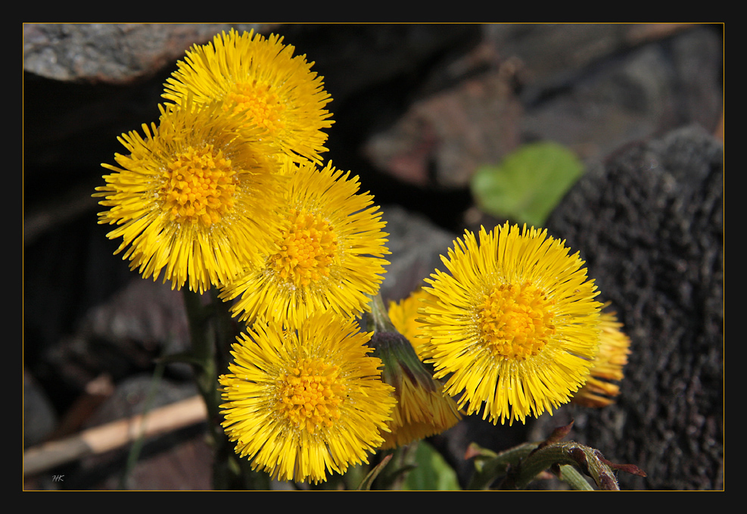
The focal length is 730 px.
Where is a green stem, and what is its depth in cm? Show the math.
Location: (561, 459)
Opposite edges: (509, 471), (606, 465)
Size in pixels = √((606 − 509)² + (471 − 465)²) = 97 px
Actual size ≈ 1.5 cm
Depth = focal length × actual size / size in pixels = 730 × 1.5 / 97 = 11.3 cm
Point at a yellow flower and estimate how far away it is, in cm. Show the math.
Location: (512, 323)
Opposite edges: (507, 223), (512, 422)
Size in pixels = √((512 − 507)² + (422 − 223)²) = 199 px
Actual size ≈ 3.0 cm
Depth = focal length × actual size / size in pixels = 730 × 3.0 / 199 = 11.0 cm
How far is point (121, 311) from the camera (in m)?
0.197
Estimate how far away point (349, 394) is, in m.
0.109
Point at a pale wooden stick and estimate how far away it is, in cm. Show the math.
Location: (114, 435)
Opposite edges: (23, 464), (203, 406)
Size in pixels = √((203 − 23)² + (464 − 406)²) = 189 px
Actual size ≈ 4.6 cm
Depth = focal length × actual size / size in pixels = 730 × 4.6 / 189 = 17.8 cm
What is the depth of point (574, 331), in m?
0.112
